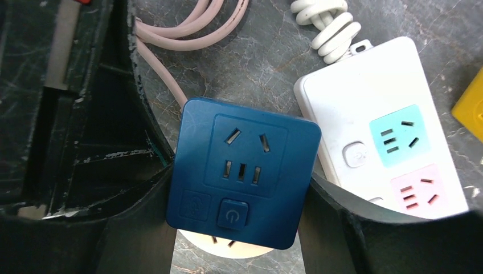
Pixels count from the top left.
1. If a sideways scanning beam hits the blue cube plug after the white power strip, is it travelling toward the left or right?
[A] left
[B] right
[A] left
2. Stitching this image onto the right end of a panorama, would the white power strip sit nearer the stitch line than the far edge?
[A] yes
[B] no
[B] no
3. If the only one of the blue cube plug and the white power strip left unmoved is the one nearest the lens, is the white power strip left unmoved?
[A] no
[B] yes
[A] no
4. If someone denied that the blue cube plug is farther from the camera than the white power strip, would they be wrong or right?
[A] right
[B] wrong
[A] right
